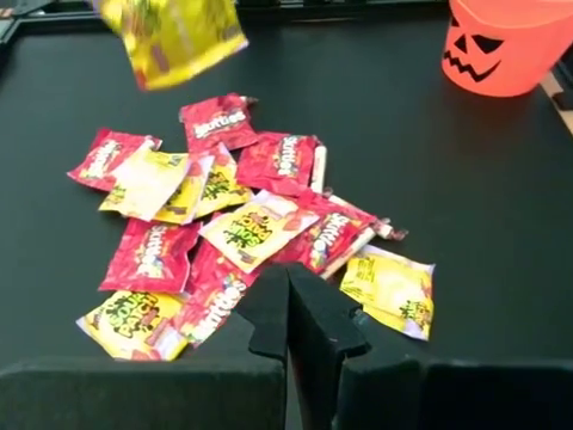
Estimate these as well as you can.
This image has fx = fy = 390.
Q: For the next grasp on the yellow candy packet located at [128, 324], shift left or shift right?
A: Pretty sure it's left.
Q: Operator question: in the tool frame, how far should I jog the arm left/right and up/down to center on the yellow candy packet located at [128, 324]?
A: In gripper coordinates, pointing the fingers straight at the yellow candy packet located at [128, 324] calls for a shift of 10.3 cm left and 12.2 cm down.
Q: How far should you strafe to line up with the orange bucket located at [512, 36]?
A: 25.4 cm right to line up with the orange bucket.
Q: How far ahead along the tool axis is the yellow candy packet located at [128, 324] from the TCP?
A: 15.4 cm.
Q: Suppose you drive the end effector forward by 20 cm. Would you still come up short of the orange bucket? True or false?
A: true
